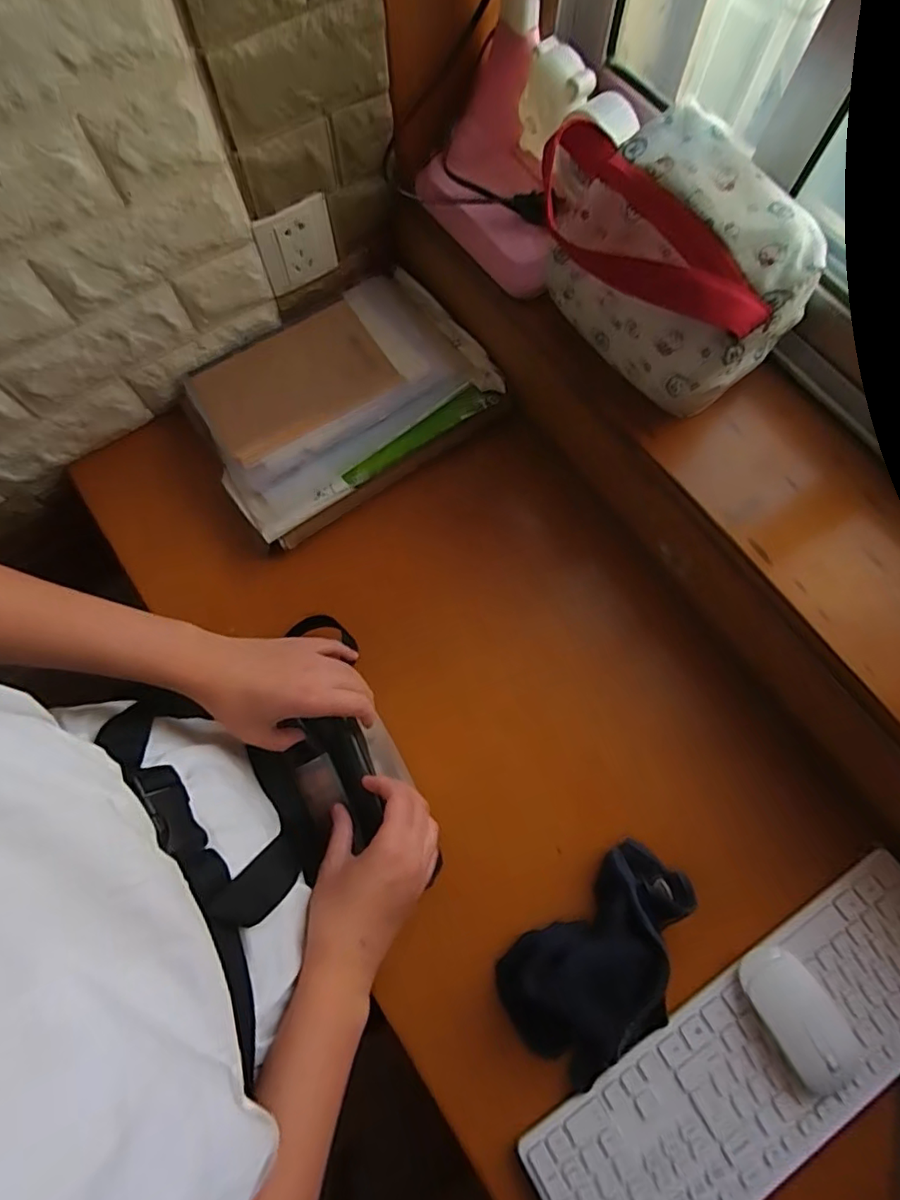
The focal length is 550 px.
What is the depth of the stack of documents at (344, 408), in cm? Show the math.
Opposite edges: (228, 495), (465, 330)
Physical size ≈ 34.9 cm
Size in pixels = √((465 − 228)² + (495 − 330)²) = 289 px
Depth = focal length × physical size / size in pixels = 550 × 34.9 / 289 = 66.4 cm
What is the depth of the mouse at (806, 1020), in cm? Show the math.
Opposite edges: (755, 949), (845, 1085)
Physical size ≈ 14.1 cm
Size in pixels = √((845 − 755)² + (1085 − 949)²) = 163 px
Depth = focal length × physical size / size in pixels = 550 × 14.1 / 163 = 47.6 cm
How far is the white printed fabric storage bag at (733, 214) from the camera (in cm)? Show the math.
Opposite edges: (560, 143), (764, 360)
Physical size ≈ 26.0 cm
Size in pixels = √((764 − 560)² + (360 − 143)²) = 298 px
Depth = focal length × physical size / size in pixels = 550 × 26.0 / 298 = 48.0 cm
